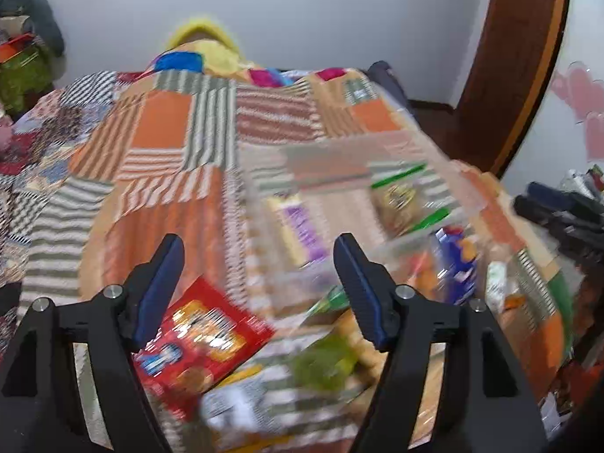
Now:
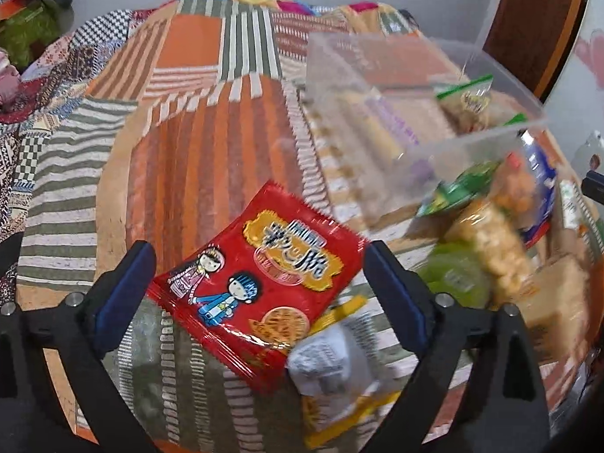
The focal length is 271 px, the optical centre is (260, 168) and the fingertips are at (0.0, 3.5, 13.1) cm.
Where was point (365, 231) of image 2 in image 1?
[270, 318]
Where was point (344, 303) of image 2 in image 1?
[245, 368]
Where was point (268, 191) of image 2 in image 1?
[198, 285]
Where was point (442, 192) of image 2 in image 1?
[328, 298]
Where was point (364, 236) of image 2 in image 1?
[267, 323]
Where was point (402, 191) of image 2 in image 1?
[303, 289]
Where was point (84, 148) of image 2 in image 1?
[69, 226]
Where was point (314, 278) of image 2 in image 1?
[219, 352]
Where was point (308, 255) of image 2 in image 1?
[219, 334]
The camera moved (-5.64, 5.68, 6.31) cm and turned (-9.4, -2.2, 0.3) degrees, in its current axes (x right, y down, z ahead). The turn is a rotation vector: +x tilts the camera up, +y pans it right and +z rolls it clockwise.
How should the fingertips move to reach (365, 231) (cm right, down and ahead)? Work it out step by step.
Same point in image 1: (270, 318)
Lens distortion: too large to triangulate
Depth by eye ≈ 18.0 cm
Right of the camera ≈ 7.5 cm
Down from the camera ≈ 4.5 cm
From the fingertips = (right, down, depth) − fingertips = (7.5, 4.5, 18.0) − (0.0, 3.5, 13.1) = (7.5, 1.0, 4.9) cm
Between the fingers? no
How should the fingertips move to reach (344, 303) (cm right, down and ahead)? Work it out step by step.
Same point in image 1: (245, 368)
Lens distortion: too large to triangulate
Depth by eye ≈ 14.8 cm
Right of the camera ≈ 5.3 cm
Down from the camera ≈ 8.4 cm
From the fingertips = (right, down, depth) − fingertips = (5.3, 8.4, 14.8) − (0.0, 3.5, 13.1) = (5.3, 4.9, 1.7) cm
Between the fingers? no
